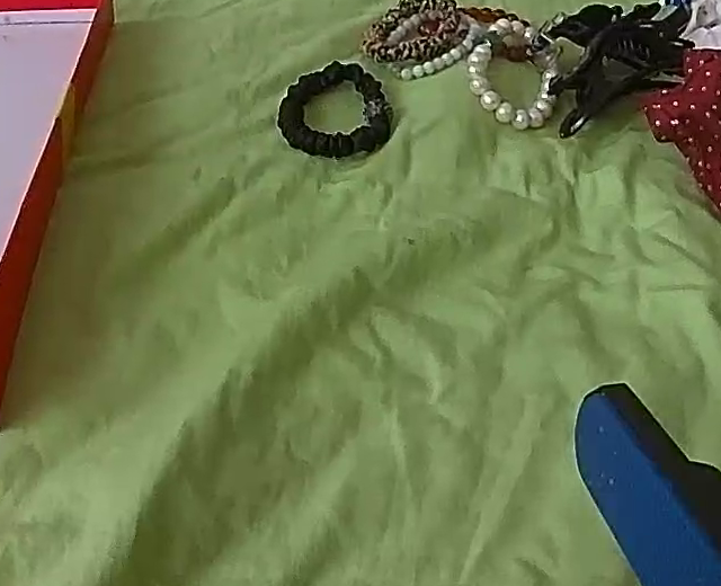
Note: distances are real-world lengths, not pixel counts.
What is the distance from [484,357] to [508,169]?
0.101 metres

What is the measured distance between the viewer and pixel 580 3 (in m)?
0.391

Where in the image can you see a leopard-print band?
[404, 32]

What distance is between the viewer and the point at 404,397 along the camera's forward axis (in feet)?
0.707

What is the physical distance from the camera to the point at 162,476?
185mm

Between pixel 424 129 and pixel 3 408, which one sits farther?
pixel 424 129

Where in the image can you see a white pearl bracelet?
[505, 96]

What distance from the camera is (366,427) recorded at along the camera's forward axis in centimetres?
20.8

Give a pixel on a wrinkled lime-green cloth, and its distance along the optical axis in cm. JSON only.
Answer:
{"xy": [292, 337], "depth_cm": 22.1}

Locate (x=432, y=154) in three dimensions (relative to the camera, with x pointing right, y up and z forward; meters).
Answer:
(0.031, 0.058, 0.292)

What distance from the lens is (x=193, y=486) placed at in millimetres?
186

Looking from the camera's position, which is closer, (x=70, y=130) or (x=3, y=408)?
(x=3, y=408)

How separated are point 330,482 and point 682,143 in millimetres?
207

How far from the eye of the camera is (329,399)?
0.695ft

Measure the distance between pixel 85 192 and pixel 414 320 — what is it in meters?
0.142

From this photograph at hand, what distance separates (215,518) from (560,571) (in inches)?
3.85

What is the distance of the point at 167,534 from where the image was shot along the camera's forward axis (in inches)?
7.02

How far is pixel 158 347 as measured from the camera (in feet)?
0.722

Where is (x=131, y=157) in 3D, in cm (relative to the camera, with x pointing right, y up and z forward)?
(-9.8, 5.7, 28.0)

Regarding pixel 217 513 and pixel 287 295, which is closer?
pixel 217 513
